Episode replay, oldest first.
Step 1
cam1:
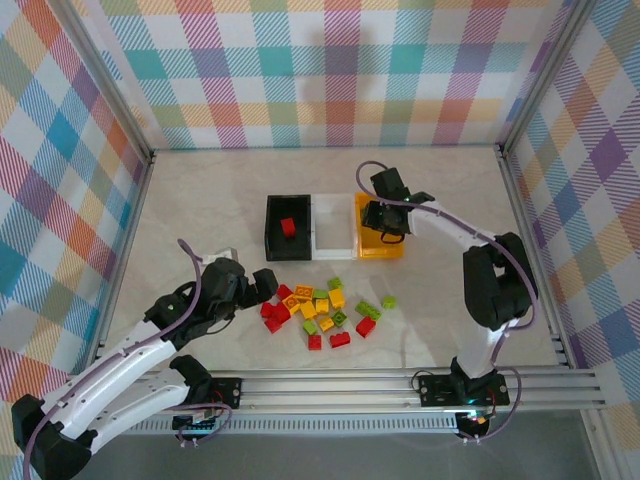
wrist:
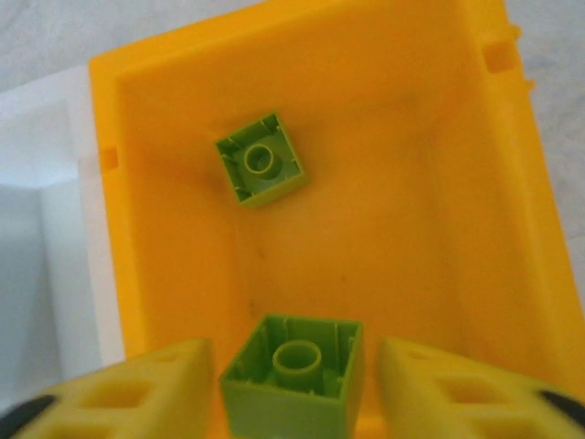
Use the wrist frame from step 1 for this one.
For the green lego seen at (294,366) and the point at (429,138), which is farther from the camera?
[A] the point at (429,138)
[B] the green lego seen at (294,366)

A

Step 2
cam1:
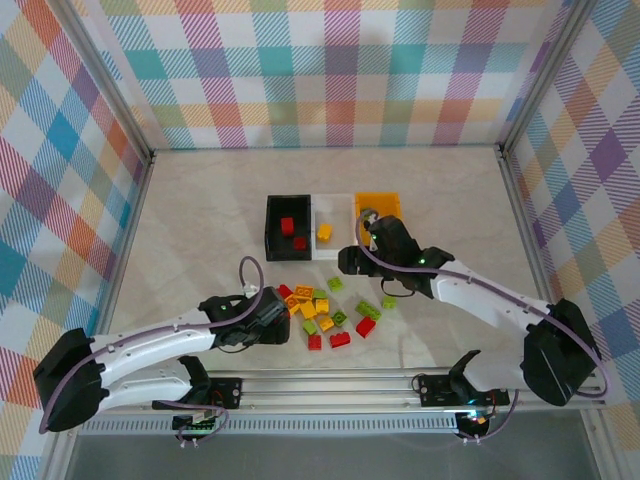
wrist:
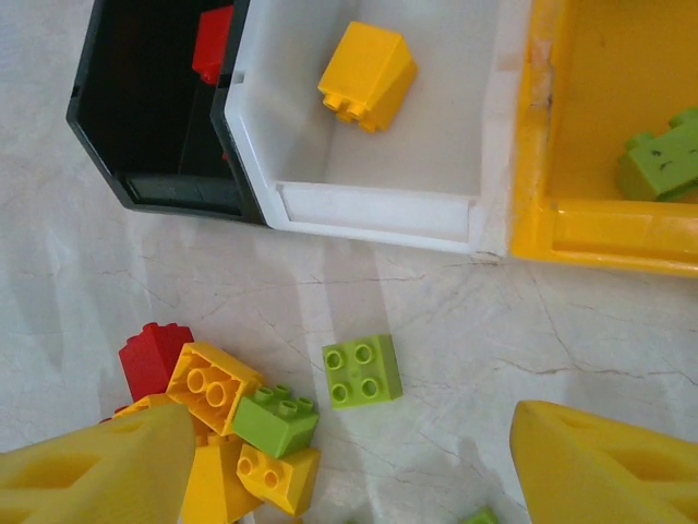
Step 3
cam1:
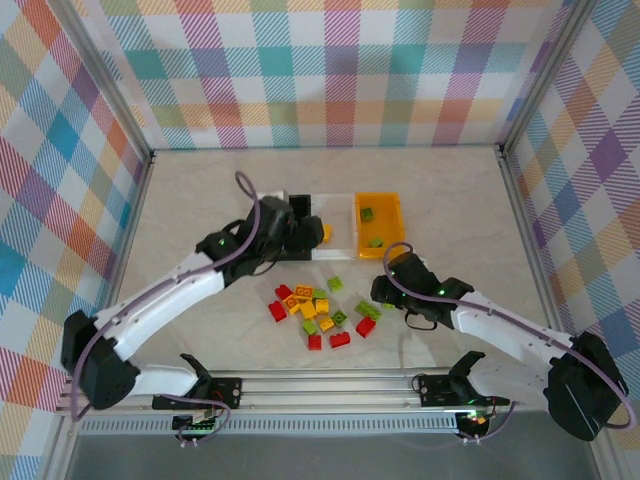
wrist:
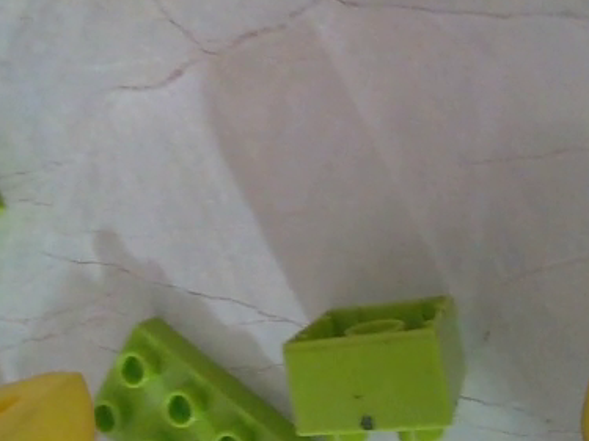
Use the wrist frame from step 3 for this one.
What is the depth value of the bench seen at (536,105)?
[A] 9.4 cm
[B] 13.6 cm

B

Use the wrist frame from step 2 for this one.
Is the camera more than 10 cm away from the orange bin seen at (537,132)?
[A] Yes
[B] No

A

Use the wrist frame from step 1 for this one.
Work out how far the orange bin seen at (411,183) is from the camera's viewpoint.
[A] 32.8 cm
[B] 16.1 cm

B

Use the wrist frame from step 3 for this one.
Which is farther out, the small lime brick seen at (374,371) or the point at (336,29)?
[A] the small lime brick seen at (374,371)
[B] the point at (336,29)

B

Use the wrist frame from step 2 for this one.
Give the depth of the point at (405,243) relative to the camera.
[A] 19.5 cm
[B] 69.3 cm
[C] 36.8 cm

A

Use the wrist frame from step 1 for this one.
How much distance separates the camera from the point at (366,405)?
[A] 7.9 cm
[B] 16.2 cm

B

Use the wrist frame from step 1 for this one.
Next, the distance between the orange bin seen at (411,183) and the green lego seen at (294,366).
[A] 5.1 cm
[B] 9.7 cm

B

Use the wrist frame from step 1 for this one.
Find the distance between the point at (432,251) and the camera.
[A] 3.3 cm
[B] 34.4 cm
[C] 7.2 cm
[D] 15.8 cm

D

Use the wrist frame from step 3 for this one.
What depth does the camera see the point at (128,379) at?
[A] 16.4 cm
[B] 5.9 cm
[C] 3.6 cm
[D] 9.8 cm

A

